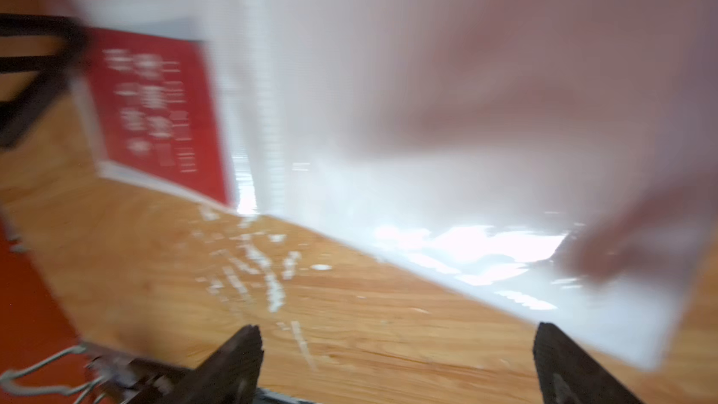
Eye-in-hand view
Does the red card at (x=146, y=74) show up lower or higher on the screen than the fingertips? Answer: higher
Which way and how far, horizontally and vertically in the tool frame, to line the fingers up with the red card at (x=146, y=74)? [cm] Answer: 17 cm to the left, 6 cm up
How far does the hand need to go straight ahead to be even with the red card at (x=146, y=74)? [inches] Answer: 5 in
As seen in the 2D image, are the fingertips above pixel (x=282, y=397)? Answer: yes
